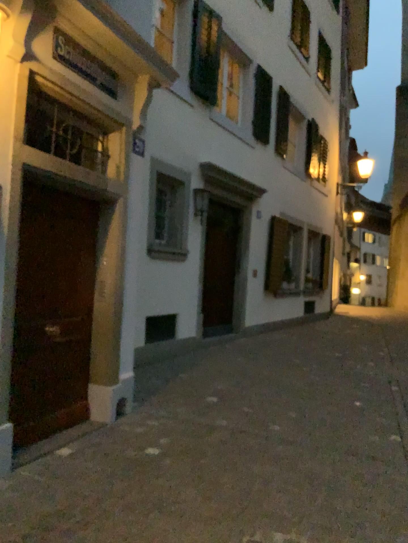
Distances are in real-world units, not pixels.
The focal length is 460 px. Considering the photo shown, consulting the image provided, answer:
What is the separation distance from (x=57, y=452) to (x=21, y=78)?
7.92 feet

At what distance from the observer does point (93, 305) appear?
3795 mm

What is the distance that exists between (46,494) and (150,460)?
0.73m

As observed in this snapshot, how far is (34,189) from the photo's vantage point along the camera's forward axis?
3031 mm

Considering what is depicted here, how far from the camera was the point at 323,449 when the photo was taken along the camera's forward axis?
347 centimetres

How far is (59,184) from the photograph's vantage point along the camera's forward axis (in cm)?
318

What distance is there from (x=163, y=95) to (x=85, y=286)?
7.17ft

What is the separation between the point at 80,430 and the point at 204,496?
51.1 inches

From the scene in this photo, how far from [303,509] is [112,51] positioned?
132 inches

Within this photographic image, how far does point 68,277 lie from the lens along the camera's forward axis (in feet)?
11.6

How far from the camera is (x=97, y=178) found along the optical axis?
3.52m

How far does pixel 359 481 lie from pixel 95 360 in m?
2.16

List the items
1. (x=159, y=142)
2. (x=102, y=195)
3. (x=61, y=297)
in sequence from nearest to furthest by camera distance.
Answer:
(x=61, y=297) → (x=102, y=195) → (x=159, y=142)

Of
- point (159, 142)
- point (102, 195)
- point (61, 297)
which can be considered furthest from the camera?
point (159, 142)

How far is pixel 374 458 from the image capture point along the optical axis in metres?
3.39

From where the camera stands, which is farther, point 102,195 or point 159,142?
point 159,142

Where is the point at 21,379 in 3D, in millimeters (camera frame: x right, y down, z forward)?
(-1185, 744, 2975)

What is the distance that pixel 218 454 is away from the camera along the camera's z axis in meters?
3.25

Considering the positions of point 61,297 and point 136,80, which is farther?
point 136,80

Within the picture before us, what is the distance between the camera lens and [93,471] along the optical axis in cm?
287

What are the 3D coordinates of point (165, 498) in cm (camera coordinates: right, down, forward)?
(-21, 133, 260)

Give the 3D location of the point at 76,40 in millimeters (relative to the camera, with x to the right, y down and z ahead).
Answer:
(-871, -1553, 3143)
